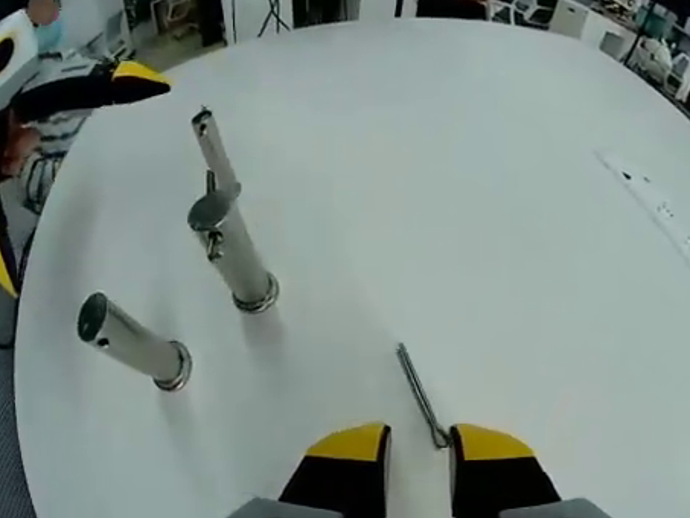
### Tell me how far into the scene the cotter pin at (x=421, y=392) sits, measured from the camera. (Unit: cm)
Approximately 13cm.

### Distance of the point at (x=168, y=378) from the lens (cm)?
Approximately 14cm.

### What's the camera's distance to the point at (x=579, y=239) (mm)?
Somewhere near 179mm.

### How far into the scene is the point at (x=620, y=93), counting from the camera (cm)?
I'd estimate 36cm.

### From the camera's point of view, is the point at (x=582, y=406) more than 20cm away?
No

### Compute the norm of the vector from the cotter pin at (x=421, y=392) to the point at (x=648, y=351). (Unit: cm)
About 16cm.

